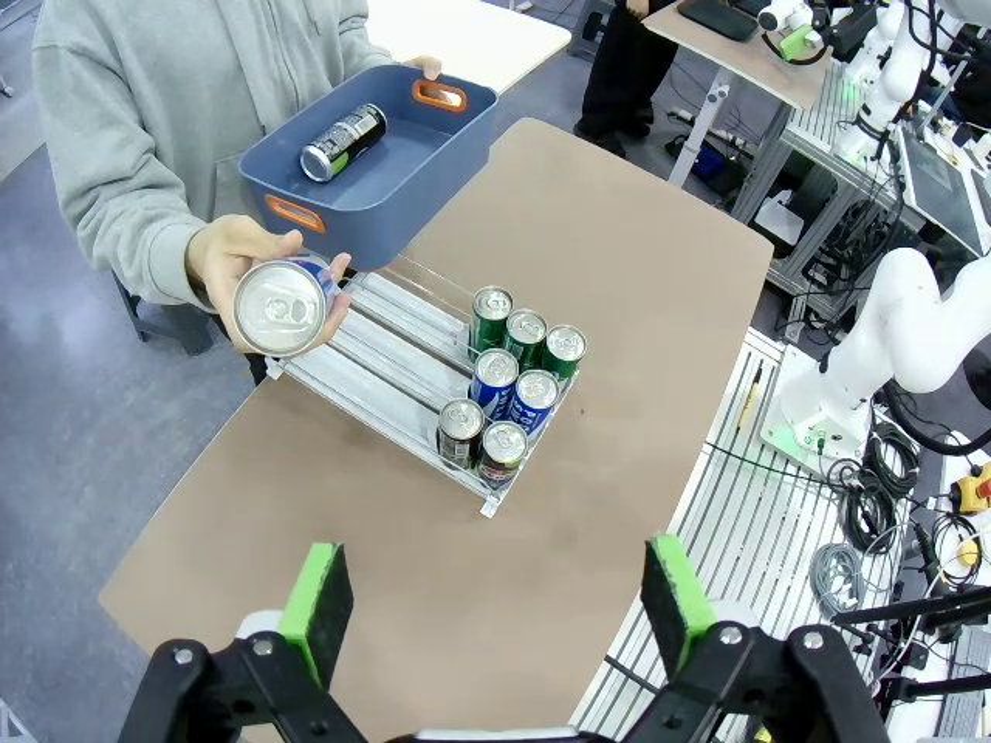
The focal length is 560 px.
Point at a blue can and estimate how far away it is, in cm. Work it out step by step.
Position in the image: (538, 390)
Opposite edges: (520, 424), (546, 371)
Span in the image = sqrt((546 - 520)^2 + (424 - 371)^2) = 59 px
True span ≈ 7.0 cm
Distance = focal length * true span / span in the image = 560 * 7.0 / 59 = 66.4 cm
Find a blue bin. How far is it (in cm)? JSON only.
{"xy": [366, 215], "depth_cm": 49.7}
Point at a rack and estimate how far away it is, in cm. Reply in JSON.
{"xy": [397, 362], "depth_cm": 79.1}
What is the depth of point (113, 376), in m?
1.628
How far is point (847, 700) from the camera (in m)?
0.073
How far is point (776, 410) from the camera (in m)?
0.991
